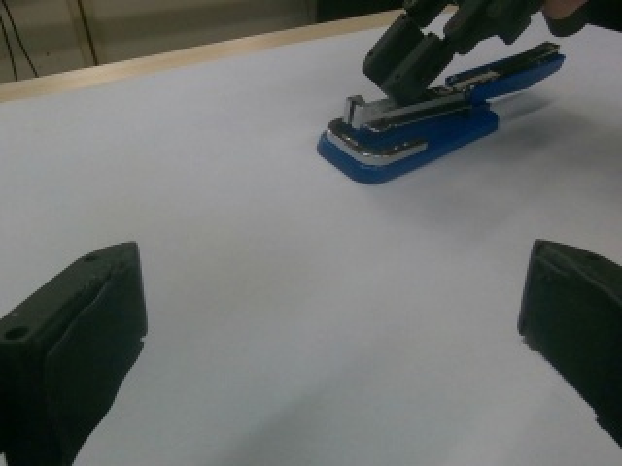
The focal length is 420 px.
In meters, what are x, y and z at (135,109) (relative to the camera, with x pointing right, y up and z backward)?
(-0.133, 0.093, -0.310)

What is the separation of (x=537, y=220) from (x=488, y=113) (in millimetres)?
106

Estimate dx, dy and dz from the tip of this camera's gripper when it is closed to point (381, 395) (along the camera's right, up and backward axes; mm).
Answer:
(23, -53, -45)

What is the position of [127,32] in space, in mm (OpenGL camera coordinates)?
(-591, 647, -1318)

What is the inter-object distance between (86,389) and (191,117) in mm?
268

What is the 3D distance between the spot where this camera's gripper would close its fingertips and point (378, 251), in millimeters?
105

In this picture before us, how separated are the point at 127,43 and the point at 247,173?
1348 mm

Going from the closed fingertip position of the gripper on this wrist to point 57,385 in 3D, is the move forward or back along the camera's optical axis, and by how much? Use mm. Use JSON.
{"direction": "back", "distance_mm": 55}

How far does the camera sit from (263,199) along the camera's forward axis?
0.788 feet

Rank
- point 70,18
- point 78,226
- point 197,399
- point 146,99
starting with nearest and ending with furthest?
1. point 197,399
2. point 78,226
3. point 146,99
4. point 70,18

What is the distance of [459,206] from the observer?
246 millimetres

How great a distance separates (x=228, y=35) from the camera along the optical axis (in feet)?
5.065

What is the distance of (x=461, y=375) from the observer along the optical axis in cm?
16.7

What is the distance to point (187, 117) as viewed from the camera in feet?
0.999

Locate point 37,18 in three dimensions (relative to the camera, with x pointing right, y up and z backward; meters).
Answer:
(-0.770, 0.606, -1.140)

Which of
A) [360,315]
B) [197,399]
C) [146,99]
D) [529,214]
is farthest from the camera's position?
[146,99]

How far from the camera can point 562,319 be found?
8.5 cm

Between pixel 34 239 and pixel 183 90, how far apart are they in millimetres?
183

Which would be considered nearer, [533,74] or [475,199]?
[475,199]

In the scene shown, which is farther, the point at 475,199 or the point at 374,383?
the point at 475,199

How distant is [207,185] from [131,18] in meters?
1.348

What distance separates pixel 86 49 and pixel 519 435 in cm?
149.9

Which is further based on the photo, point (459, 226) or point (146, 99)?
point (146, 99)

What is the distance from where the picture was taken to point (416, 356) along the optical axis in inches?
6.76

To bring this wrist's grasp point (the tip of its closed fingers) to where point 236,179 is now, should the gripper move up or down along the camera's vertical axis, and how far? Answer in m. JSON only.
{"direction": "up", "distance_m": 0.040}

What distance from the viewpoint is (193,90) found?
0.339m

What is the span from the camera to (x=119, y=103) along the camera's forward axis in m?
0.315
